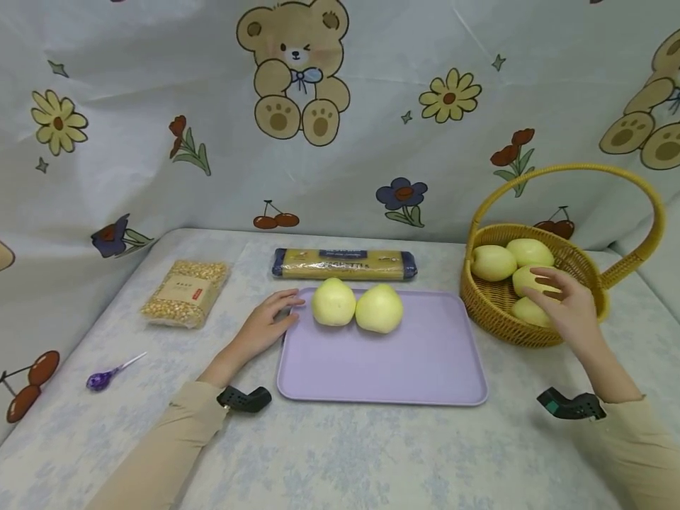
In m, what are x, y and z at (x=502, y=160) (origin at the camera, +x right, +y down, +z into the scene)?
(0.296, -0.191, 0.594)

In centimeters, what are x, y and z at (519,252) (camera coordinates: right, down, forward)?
(33.2, -0.4, 60.5)

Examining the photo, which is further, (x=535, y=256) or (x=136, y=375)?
(x=535, y=256)

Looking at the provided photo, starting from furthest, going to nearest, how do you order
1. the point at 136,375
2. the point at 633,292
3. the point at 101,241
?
1. the point at 633,292
2. the point at 101,241
3. the point at 136,375

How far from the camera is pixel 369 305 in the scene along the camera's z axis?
52.5 centimetres

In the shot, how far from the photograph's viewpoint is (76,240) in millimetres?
508

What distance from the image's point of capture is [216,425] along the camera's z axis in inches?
16.27

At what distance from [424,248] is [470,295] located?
18.7 centimetres

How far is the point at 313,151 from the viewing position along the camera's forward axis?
60.3 cm

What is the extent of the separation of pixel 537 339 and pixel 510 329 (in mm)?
42

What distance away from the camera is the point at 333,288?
525 millimetres

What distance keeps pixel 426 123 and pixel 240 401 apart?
0.523 meters

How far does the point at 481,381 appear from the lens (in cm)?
47.6

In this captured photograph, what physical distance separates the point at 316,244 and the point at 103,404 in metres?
0.450

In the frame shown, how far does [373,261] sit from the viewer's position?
2.080 feet

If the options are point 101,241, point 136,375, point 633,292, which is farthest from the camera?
point 633,292

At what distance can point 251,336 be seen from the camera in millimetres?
497

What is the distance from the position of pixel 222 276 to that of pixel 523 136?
59.4 centimetres

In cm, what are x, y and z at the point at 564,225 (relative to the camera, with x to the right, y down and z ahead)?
(49.1, -7.0, 70.8)

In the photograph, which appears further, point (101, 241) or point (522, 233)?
point (522, 233)

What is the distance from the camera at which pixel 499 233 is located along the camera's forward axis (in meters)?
0.645

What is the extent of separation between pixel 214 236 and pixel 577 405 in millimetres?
697

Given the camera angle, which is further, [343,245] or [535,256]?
[343,245]
